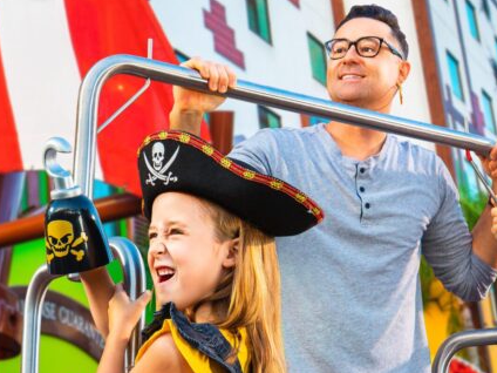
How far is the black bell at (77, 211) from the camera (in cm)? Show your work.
Edges: (50, 139), (83, 273)
Real size ~ 21.3 cm
Apparent size = sqrt((83 - 50)**2 + (273 - 139)**2) = 138 px
Focal length ~ 920 px
Depth = focal length * real size / apparent size = 920 * 21.3 / 138 = 142.0 cm
